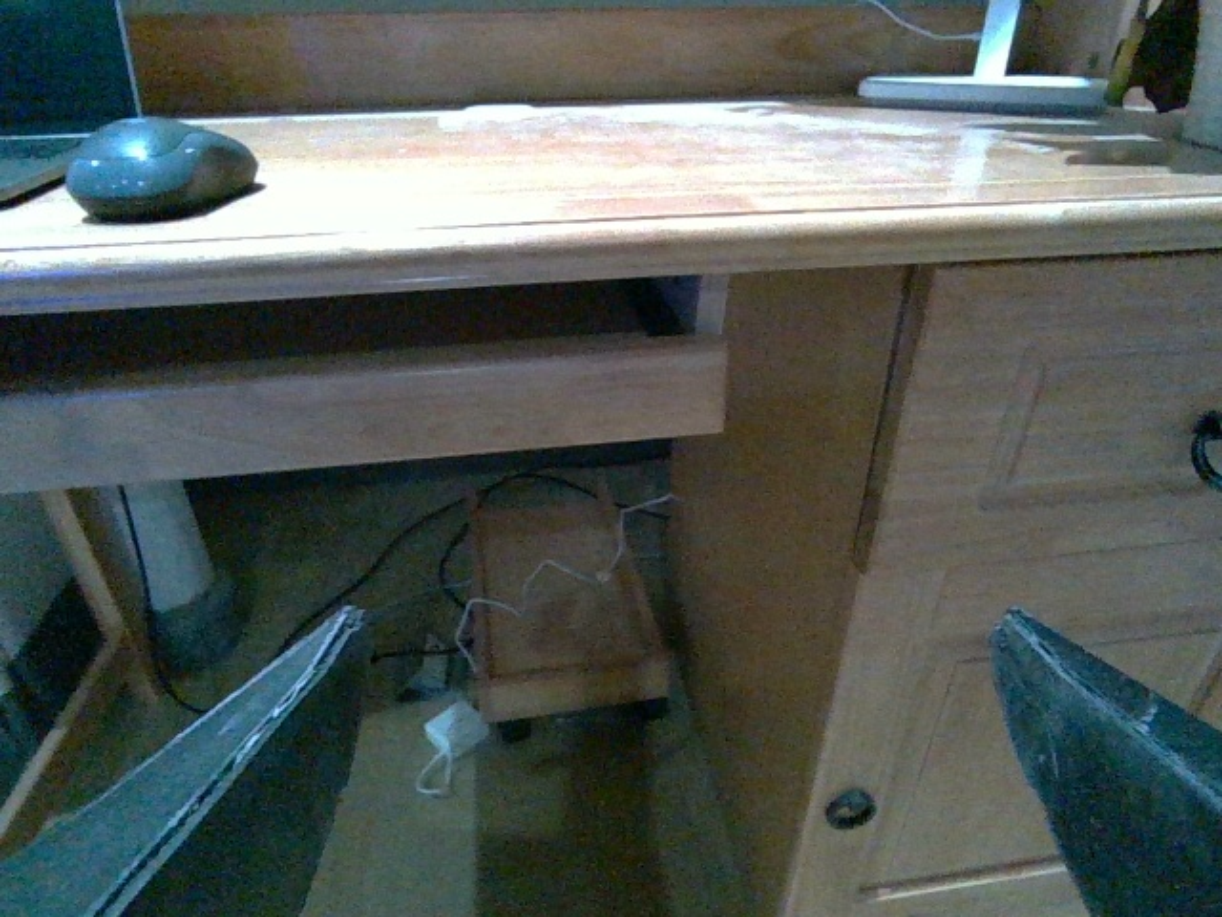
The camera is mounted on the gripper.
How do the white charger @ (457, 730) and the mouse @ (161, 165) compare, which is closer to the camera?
mouse
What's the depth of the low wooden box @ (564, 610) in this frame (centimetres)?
105.8
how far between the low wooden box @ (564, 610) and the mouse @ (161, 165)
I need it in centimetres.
81.5
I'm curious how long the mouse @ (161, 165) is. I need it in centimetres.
7.9
